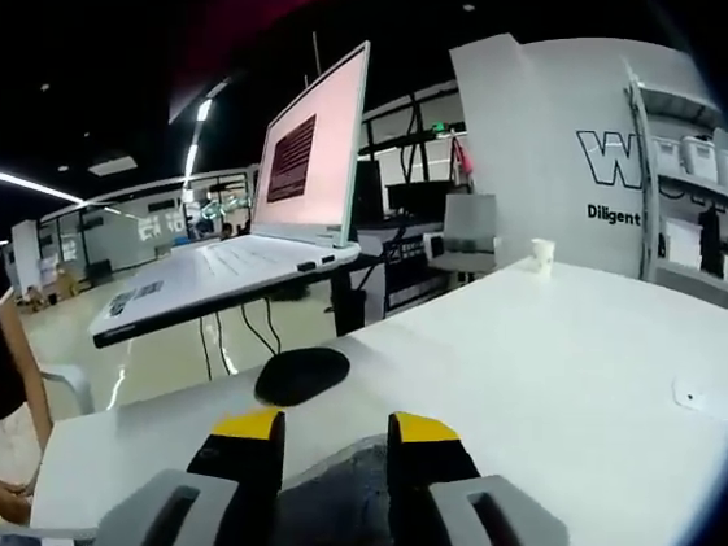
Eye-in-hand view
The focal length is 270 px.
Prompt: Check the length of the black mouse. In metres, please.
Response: About 0.096 m.

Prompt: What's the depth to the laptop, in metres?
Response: The depth is 0.316 m.

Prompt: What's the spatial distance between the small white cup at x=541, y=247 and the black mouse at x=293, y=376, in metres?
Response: It's about 0.646 m.

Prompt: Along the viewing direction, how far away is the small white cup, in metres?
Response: It's roughly 0.517 m from the lens.

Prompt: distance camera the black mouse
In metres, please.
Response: Looks like 0.259 m.

